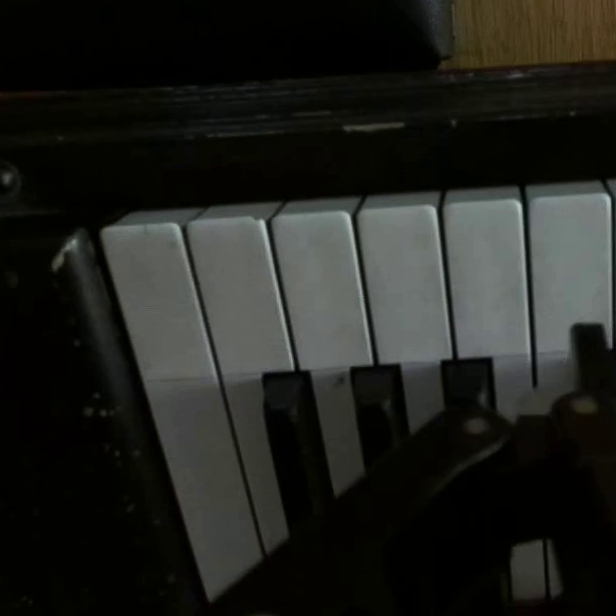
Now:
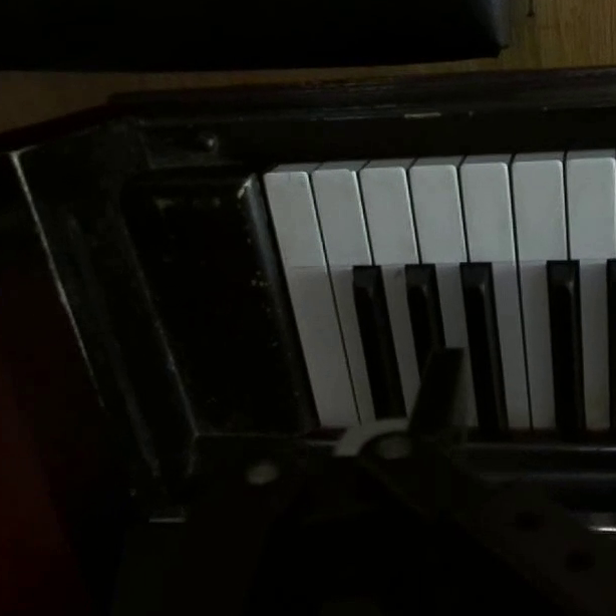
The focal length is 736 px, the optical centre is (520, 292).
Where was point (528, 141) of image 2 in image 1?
[541, 169]
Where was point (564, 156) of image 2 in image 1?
[607, 187]
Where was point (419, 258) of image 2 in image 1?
[374, 356]
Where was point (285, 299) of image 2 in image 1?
[147, 432]
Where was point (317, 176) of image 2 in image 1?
[197, 229]
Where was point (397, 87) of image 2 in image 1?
[325, 89]
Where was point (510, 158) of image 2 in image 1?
[519, 192]
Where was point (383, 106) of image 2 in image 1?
[307, 114]
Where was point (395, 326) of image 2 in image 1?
[336, 465]
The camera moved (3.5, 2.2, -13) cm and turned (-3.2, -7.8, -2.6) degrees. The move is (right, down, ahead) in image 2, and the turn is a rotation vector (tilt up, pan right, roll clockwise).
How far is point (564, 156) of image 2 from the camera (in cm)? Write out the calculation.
In image 1: (607, 187)
Lens distortion: small
With the camera's turn undone = (607, 187) rotated by (3.2, 7.8, 2.6) degrees = (718, 148)
Parallax in x = 718 − 564 = 154 px
Pixels from centre = 718 − 520 = 198 px
Depth = (focal length × move right − pixels from centre × move ahead) / parallax = (736 × 3.5 − 198 × (-13)) / 154 = (2576 − (-2574)) / 154 = 5150 / 154 = 33.4 cm
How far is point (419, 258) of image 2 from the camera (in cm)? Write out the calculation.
In image 1: (374, 356)
Lens distortion: small
With the camera's turn undone = (374, 356) rotated by (3.2, 7.8, 2.6) degrees = (475, 310)
Parallax in x = 475 − 419 = 56 px
Pixels from centre = 475 − 520 = -45 px
Depth = (focal length × move right − pixels from centre × move ahead) / parallax = (736 × 3.5 − (-45) × (-13)) / 56 = (2576 − 585) / 56 = 1991 / 56 = 35.6 cm
